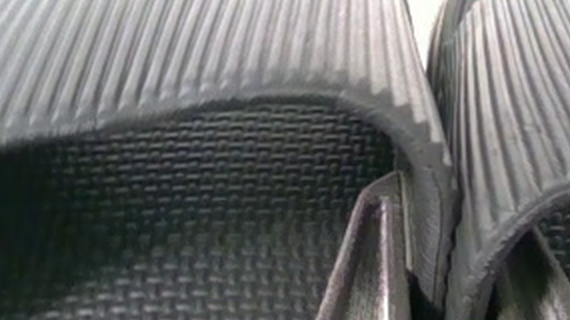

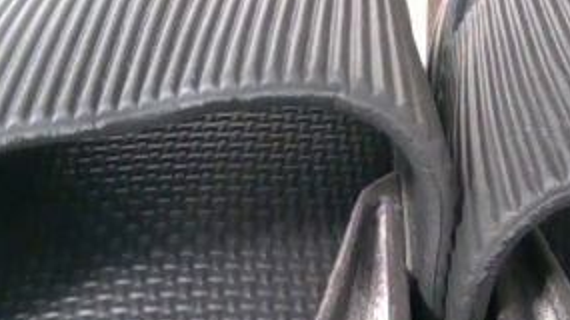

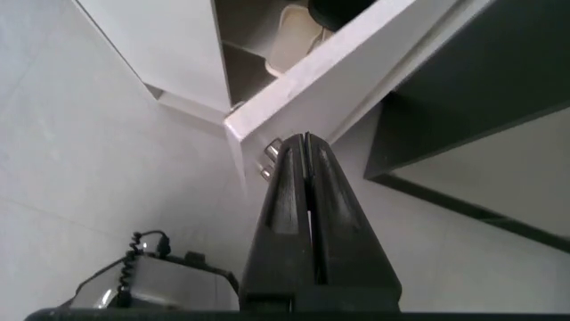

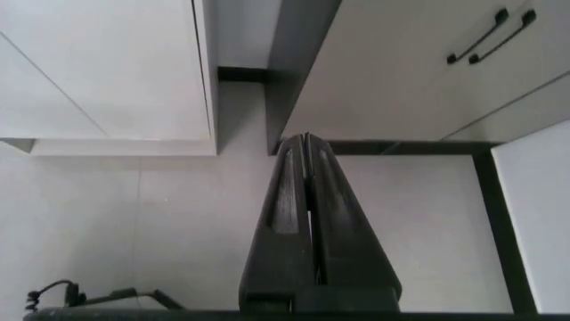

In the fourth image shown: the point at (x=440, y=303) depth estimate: 0.983 meters.
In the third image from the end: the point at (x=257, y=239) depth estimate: 0.164 meters.
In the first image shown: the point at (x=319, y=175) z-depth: 0.165 meters.
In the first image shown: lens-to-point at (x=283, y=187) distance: 0.166 meters.
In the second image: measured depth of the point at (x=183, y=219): 0.169 meters.
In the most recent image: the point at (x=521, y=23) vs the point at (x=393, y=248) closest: The point at (x=521, y=23).
